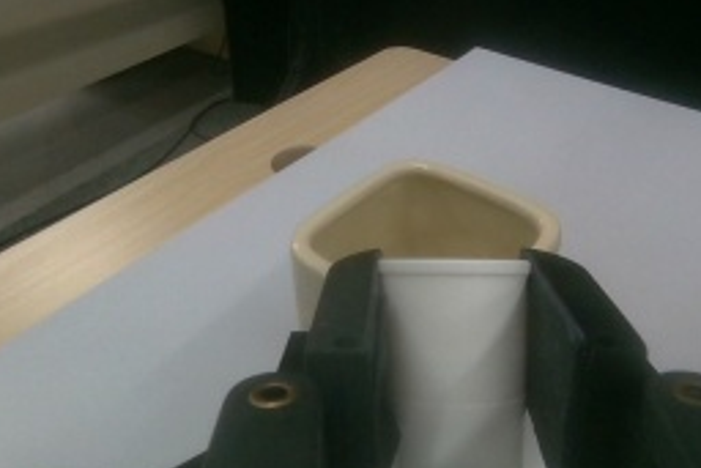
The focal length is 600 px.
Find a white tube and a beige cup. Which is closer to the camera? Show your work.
White tube: at (453, 296), depth ≈ 9.2 cm
Beige cup: at (420, 212), depth ≈ 26.0 cm
Depths: 9.2 < 26.0
Answer: white tube
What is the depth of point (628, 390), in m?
0.074
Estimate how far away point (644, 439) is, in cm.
7.1
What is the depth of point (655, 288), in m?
0.353
